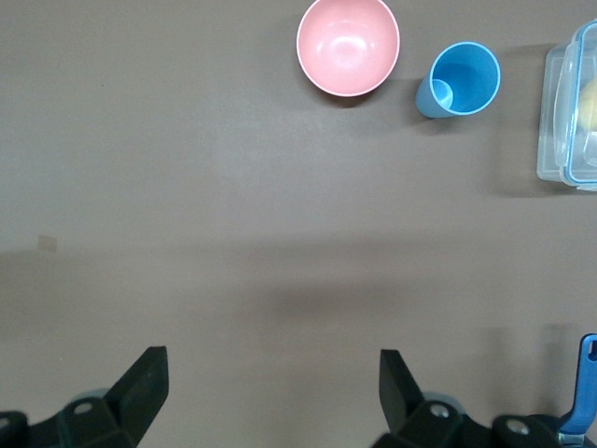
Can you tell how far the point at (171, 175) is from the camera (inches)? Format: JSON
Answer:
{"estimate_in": 21.7}
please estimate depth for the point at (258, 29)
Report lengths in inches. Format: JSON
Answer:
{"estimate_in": 20.6}
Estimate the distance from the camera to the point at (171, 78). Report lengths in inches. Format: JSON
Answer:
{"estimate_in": 21.0}
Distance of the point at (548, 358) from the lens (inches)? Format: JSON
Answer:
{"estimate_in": 22.6}
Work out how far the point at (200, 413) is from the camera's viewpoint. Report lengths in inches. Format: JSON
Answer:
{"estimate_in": 23.6}
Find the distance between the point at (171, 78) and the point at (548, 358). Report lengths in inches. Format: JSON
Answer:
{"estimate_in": 28.9}
